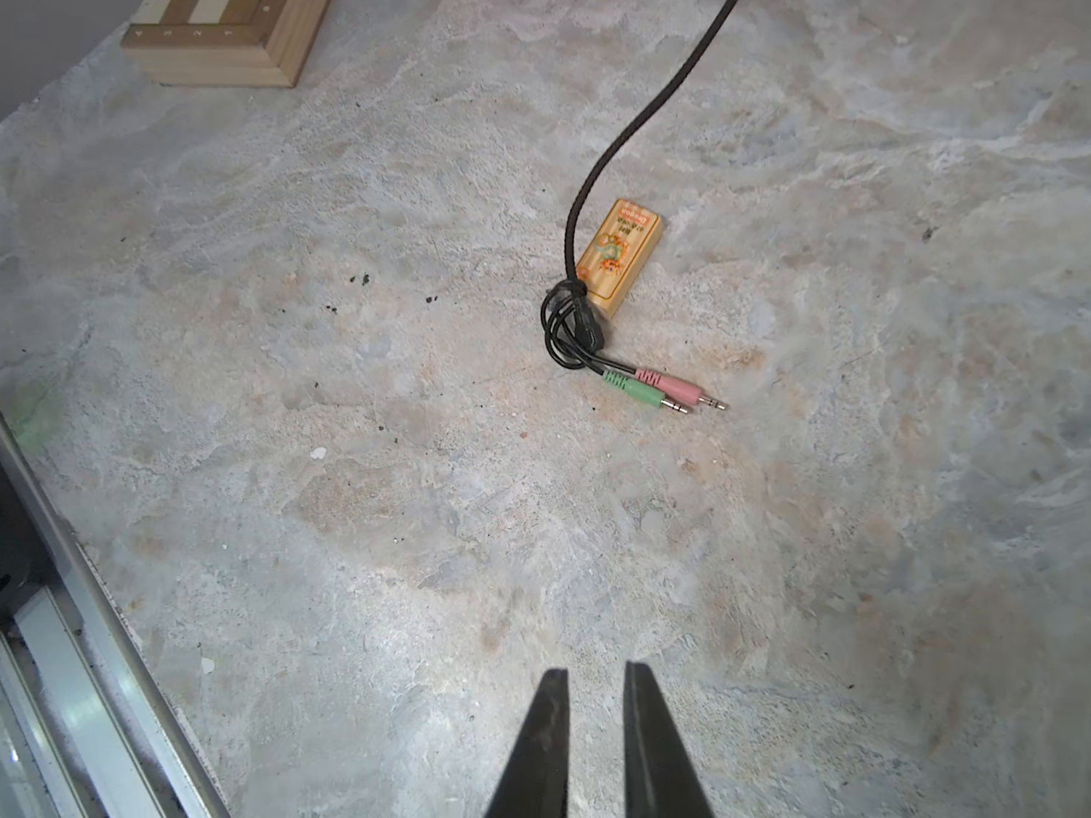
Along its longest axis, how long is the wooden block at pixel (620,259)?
2.3 inches
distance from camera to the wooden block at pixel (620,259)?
10.4 inches
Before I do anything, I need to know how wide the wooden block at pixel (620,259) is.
1.2 inches
